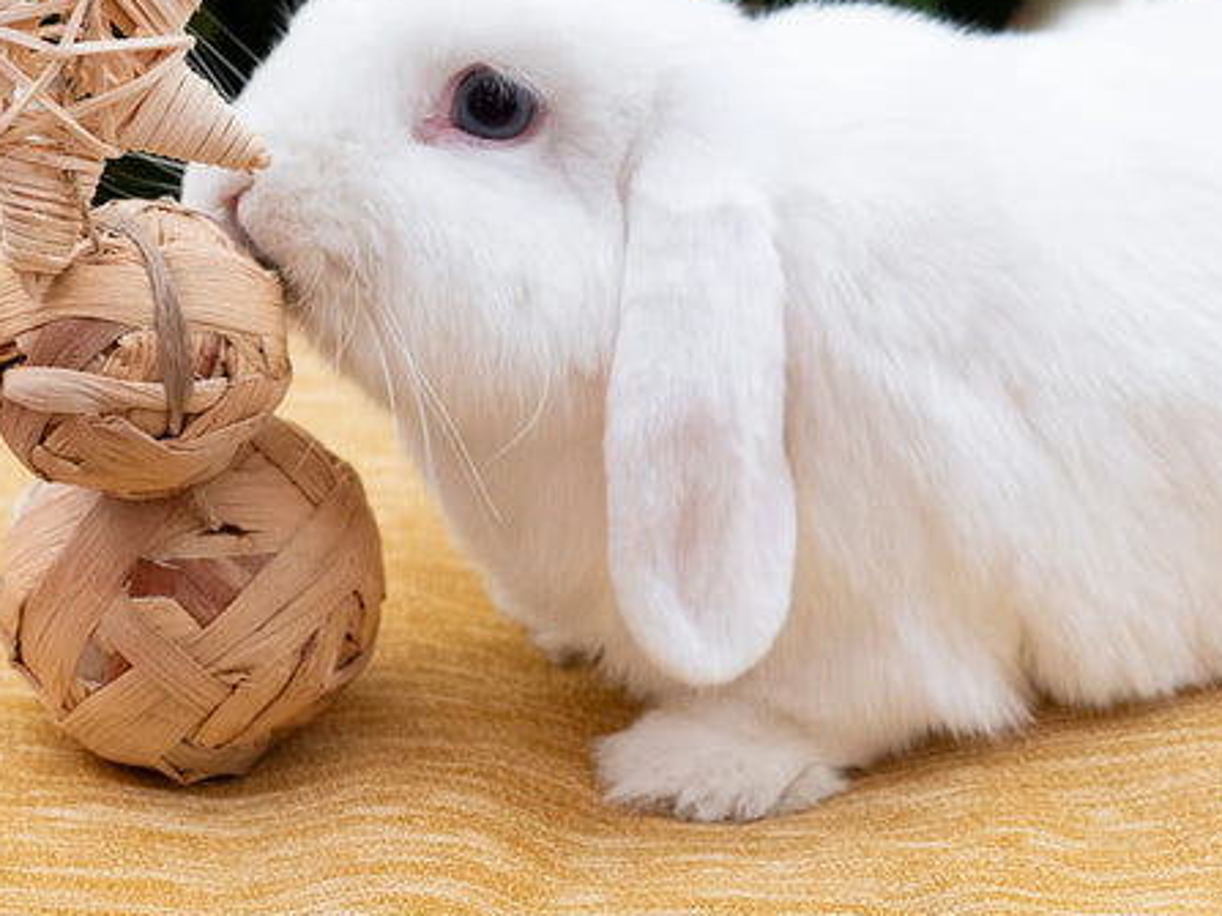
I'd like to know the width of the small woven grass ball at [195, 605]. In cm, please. Roughly 6.8 centimeters
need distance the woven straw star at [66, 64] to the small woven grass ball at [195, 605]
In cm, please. Roughly 10.1 centimeters
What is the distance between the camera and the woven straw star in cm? Roughly 49.6 centimeters
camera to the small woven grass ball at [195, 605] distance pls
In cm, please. Roughly 53.0 centimeters
